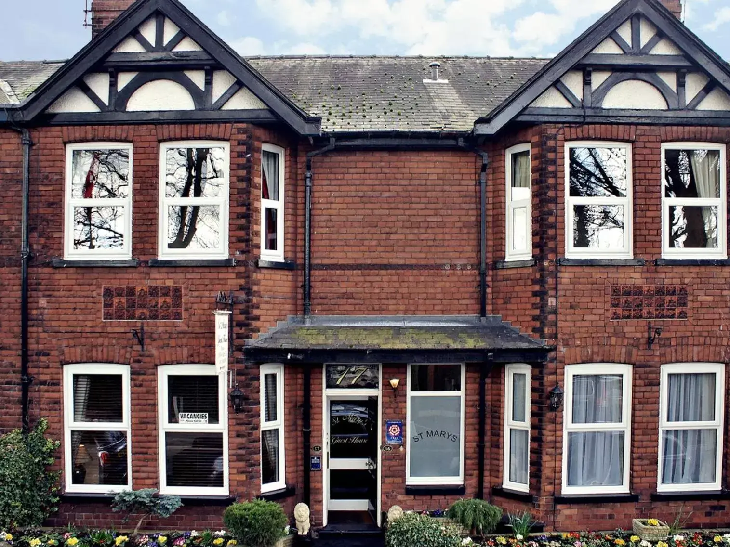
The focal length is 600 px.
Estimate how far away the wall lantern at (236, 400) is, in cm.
860.9
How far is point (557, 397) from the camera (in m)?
8.67
